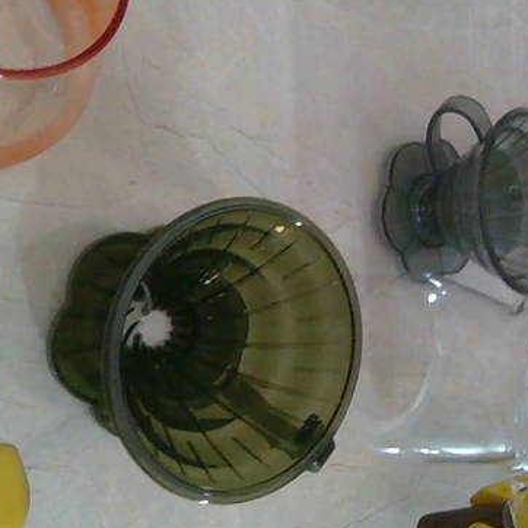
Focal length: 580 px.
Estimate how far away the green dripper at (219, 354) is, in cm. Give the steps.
True size ≈ 12.0 cm
Edges: (85, 399), (357, 309)
Size in the image = √((357 - 85)² + (399 - 309)²) = 287 px
Distance = focal length × true size / size in the image = 580 × 12.0 / 287 = 24.3 cm
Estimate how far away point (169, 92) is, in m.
0.271
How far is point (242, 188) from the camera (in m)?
0.296
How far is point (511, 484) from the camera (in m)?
0.324
